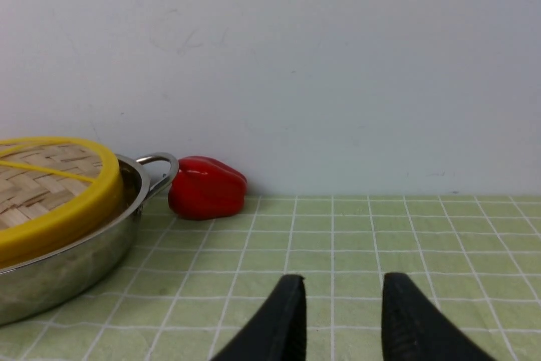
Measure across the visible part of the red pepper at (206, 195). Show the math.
True size ≈ 7.4 cm
Edges: (202, 219), (213, 159)
Size in the image = √((213 - 202)² + (219 - 159)²) = 61 px
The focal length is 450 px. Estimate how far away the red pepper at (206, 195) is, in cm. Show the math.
Distance = focal length · true size / size in the image = 450 · 7.4 / 61 = 54.6 cm
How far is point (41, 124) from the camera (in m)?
0.575
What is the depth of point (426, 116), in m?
0.572
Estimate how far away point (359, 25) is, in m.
0.524
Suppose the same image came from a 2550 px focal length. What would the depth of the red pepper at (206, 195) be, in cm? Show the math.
Distance = focal length · true size / size in the image = 2550 · 7.4 / 61 = 309.3 cm
